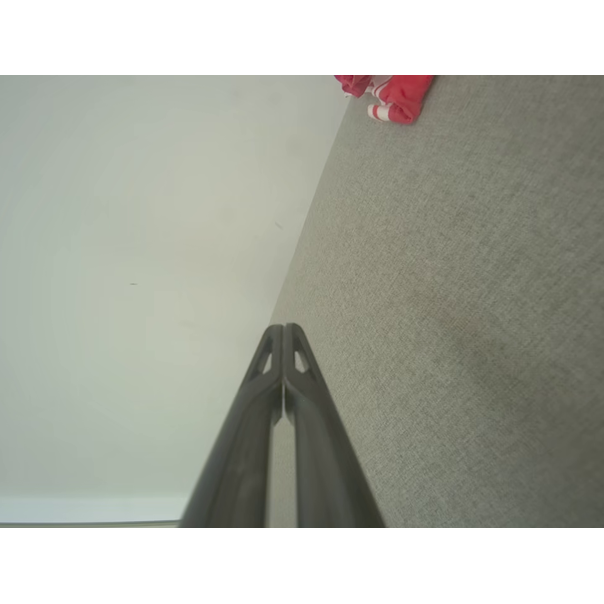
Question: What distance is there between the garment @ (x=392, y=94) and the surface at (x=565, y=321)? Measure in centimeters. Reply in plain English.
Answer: The Euclidean distance from the garment @ (x=392, y=94) to the surface at (x=565, y=321) measures 18.7 centimeters.

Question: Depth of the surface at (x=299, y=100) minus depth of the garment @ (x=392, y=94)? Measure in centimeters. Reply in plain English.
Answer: In this image, the surface at (x=299, y=100) is behind the garment @ (x=392, y=94) by roughly 27.6 centimeters.

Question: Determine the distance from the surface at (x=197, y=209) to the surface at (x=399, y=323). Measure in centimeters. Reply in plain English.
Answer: From the surface at (x=197, y=209) to the surface at (x=399, y=323) it is 45.7 centimeters.

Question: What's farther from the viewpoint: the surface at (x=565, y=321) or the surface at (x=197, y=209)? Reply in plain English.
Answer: Measured from the camera, the farther of the surface at (x=565, y=321) and the surface at (x=197, y=209) is the surface at (x=197, y=209).

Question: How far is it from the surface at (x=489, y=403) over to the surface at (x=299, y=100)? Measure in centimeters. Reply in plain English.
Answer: Taking depth into account, the surface at (x=489, y=403) and the surface at (x=299, y=100) are 51.5 centimeters apart.

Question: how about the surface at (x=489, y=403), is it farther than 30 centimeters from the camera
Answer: No.

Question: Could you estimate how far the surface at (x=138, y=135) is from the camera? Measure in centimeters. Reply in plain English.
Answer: The range from the camera to the surface at (x=138, y=135) is 47.7 centimeters.

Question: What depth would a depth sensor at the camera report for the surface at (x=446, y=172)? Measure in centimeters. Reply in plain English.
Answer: The camera's distance to the surface at (x=446, y=172) comes out to 19.3 centimeters.

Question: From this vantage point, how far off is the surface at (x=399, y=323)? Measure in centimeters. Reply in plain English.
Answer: The surface at (x=399, y=323) lies at roughly 20.0 centimeters from the camera.

